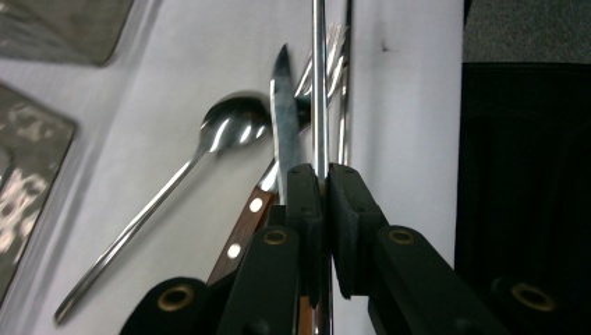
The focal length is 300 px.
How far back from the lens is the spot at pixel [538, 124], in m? approximately 0.237 meters
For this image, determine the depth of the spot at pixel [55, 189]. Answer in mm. approximately 200 millimeters
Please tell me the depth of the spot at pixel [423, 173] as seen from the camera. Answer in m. approximately 0.165 meters
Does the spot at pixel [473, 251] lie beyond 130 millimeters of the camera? yep
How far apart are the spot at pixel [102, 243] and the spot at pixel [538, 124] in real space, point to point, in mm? approximately 325 millimeters
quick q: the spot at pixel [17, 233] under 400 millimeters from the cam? yep
